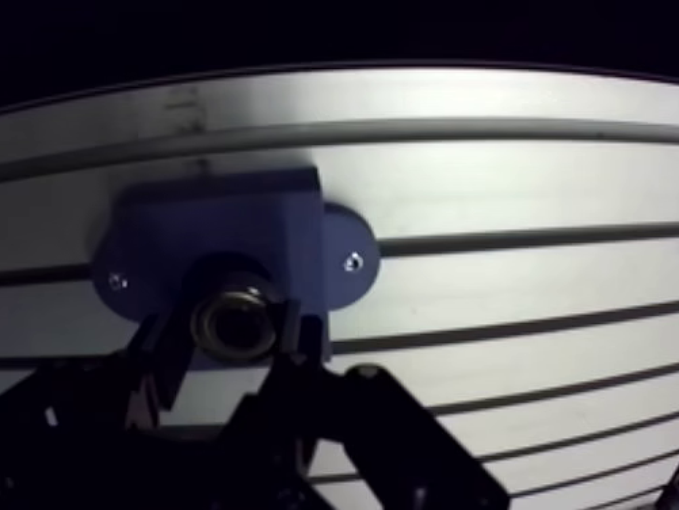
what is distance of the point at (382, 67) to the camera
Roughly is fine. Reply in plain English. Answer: Depth: 18 centimetres.
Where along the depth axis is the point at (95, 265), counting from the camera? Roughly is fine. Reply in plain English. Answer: I'd say 20 centimetres.
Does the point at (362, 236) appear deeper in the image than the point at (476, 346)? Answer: no
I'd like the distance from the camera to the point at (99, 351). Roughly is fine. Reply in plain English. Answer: Roughly 23 centimetres from the viewpoint.
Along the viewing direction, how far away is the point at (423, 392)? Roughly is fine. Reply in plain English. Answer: I'd say 26 centimetres.
